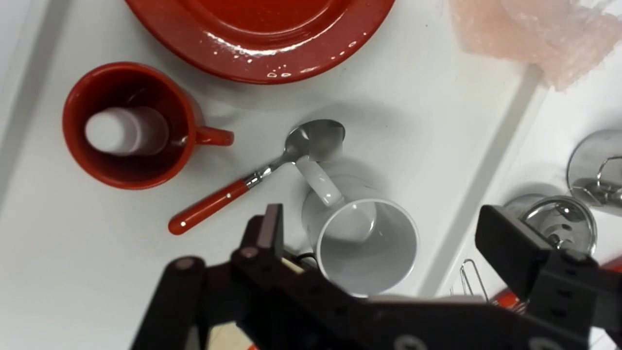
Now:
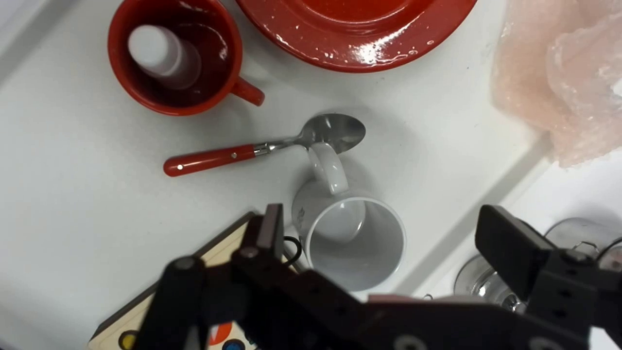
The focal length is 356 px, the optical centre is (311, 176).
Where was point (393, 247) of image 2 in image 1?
[407, 234]
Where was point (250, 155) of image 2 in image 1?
[243, 189]
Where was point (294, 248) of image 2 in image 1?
[314, 262]
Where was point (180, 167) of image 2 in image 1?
[183, 223]
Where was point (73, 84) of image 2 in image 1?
[61, 184]
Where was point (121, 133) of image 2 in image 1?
[120, 212]
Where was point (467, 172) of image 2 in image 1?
[464, 128]
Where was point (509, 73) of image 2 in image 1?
[471, 14]
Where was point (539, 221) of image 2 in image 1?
[559, 149]
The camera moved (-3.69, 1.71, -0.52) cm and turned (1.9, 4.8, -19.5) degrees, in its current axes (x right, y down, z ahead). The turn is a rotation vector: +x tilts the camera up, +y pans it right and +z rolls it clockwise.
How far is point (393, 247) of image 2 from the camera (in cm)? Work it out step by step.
Match in image 1: (407, 234)
Lens distortion: small
With the camera's turn undone = (407, 234) rotated by (-1.9, -4.8, 19.5) degrees = (350, 268)
Shift in x = 350 - 393 = -43 px
Pixels from centre = 350 - 311 = 39 px
Depth = (focal length * move right - pixels from centre * move ahead) / shift = (356 * (-3.69) - 39 * (-0.52)) / (-43) = (-1313.64 - (-20.28)) / (-43) = -1293.36 / (-43) = 30.1 cm
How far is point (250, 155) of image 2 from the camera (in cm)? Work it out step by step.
Match in image 1: (243, 189)
Lens distortion: small
With the camera's turn undone = (243, 189) rotated by (-1.9, -4.8, 19.5) degrees = (210, 172)
Shift in x = 210 - 250 = -40 px
Pixels from centre = 210 - 311 = -101 px
Depth = (focal length * move right - pixels from centre * move ahead) / shift = (356 * (-3.69) - (-101) * (-0.52)) / (-40) = (-1313.64 - 52.52) / (-40) = -1366.16 / (-40) = 34.2 cm
